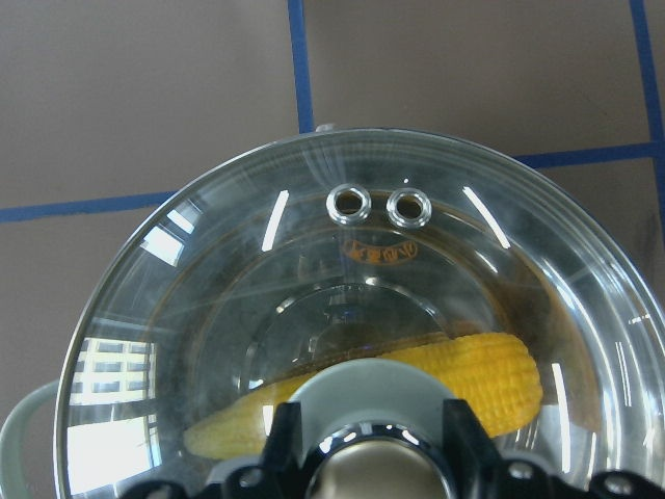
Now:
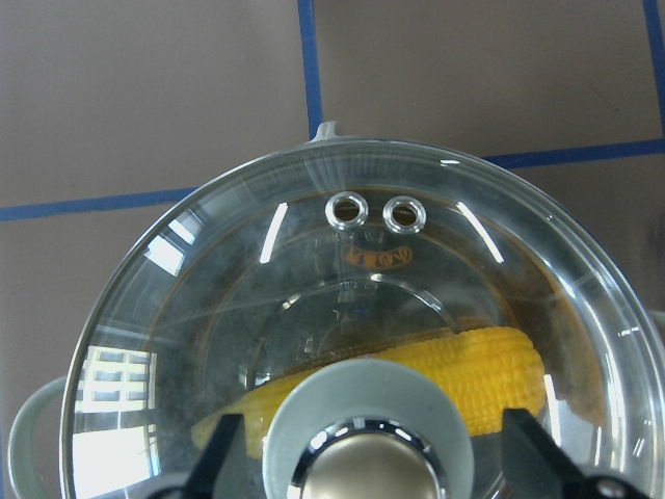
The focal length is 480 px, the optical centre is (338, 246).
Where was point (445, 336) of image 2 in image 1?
[440, 341]
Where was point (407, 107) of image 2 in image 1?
[399, 110]
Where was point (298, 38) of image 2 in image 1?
[289, 40]
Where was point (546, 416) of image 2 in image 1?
[539, 422]
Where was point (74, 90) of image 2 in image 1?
[59, 91]
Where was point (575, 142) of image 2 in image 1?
[564, 146]
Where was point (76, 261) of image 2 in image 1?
[62, 265]
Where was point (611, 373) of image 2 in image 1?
[603, 378]
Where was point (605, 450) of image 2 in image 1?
[599, 455]
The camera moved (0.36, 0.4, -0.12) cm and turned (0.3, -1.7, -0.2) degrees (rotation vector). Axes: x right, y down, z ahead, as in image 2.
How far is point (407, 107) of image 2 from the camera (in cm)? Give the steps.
Same point in image 1: (399, 110)
Lens distortion: small
Without the rotation = (399, 110) rotated by (-0.3, 1.7, 0.2) degrees = (414, 112)
Shift in x = 414 - 407 = 7 px, too small to triangulate
Depth ≈ 33.2 cm
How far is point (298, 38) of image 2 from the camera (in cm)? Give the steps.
Same point in image 1: (289, 40)
Lens distortion: small
Without the rotation = (289, 40) rotated by (-0.3, 1.7, 0.2) degrees = (304, 43)
Shift in x = 304 - 298 = 6 px, too small to triangulate
Depth ≈ 33.7 cm
